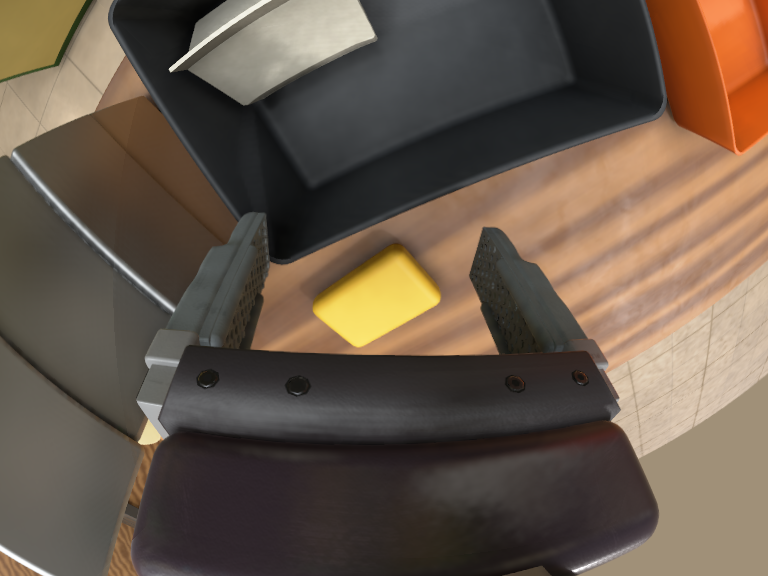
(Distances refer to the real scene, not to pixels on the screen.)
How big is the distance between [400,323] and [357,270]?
56 mm

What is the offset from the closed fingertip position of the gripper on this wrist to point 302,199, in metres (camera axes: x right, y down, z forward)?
(-0.046, -0.035, 0.051)

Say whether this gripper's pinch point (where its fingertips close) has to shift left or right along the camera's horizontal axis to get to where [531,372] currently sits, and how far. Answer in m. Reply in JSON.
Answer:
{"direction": "right", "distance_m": 0.036}

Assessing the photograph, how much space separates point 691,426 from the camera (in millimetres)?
2348

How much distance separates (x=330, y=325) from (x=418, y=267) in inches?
3.35

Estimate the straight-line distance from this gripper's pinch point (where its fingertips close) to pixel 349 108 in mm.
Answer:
97

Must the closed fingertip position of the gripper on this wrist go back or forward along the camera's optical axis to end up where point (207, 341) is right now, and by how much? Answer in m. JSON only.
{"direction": "back", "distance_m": 0.073}

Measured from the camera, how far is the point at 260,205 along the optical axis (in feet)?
0.513

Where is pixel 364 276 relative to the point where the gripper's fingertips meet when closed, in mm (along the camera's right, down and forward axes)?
(-10, 11, 92)

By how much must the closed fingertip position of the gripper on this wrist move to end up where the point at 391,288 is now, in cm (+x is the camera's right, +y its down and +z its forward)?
(1.0, 1.9, 9.6)

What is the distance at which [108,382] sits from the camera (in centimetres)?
9.3

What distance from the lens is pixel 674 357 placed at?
1.574 m

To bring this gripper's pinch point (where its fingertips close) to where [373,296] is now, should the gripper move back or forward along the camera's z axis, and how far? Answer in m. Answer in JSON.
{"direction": "forward", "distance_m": 0.101}

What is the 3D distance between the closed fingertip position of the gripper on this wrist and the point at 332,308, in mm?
119

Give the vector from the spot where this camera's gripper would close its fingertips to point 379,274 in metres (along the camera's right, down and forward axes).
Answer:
(0.001, 0.010, 0.089)

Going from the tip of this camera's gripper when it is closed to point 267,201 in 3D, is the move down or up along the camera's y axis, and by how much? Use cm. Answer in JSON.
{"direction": "up", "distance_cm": 2.5}

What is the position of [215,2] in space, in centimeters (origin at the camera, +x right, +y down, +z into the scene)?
(-9.9, -16.7, 13.5)

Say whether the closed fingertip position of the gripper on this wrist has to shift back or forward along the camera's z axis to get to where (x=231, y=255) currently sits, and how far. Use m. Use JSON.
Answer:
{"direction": "back", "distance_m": 0.044}

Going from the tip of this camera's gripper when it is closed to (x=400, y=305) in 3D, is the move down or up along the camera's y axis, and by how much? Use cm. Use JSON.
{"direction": "down", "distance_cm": 3.2}

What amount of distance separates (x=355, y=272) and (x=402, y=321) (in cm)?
5.5
